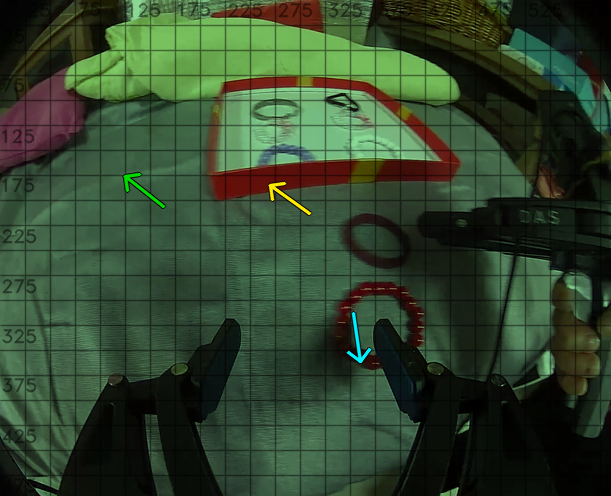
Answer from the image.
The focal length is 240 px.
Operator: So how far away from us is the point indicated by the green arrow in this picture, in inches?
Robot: 8.0 inches.
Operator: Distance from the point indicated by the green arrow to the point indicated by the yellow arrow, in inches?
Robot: 7.4 inches.
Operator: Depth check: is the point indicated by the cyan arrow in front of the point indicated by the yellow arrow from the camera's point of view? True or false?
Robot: True.
